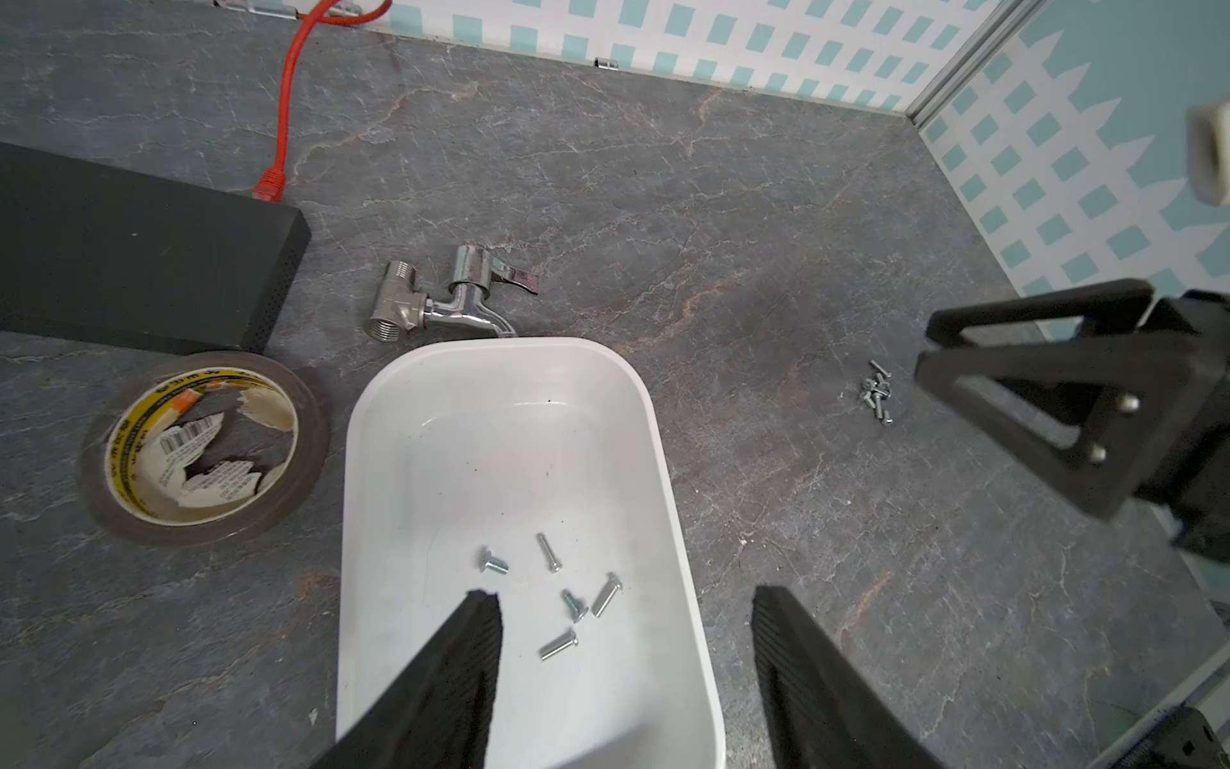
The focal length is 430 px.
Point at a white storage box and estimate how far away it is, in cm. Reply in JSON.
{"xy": [506, 346], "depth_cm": 25.1}
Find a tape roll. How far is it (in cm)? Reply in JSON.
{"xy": [123, 454], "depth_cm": 21.9}
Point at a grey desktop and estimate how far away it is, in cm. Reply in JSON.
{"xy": [731, 198], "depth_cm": 47.0}
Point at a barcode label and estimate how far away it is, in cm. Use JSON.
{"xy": [184, 437], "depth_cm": 23.2}
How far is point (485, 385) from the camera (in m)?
0.275
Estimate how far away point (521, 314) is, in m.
0.336
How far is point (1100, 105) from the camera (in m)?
0.569
